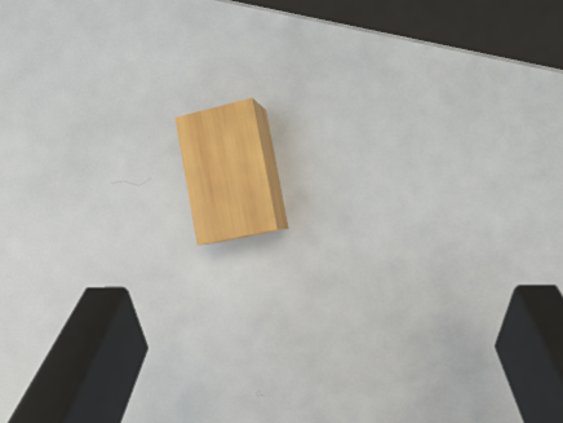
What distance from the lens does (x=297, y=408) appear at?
0.16 metres

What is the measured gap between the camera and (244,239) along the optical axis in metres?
0.16

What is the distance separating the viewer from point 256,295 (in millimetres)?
162

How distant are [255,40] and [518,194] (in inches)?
4.21

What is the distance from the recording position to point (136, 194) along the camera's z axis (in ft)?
0.57

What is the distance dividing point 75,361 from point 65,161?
11.5 centimetres

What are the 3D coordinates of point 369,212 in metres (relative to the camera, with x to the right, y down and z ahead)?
(0.031, 0.000, 0.152)

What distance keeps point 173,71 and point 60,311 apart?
0.10 meters

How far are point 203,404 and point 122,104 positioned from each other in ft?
0.38

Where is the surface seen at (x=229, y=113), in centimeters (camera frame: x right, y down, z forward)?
(-1.7, -3.3, 14.9)

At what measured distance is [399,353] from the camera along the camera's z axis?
0.487ft

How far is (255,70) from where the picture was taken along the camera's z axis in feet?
0.54

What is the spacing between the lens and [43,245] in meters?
0.18

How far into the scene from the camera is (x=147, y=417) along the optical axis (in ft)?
0.56
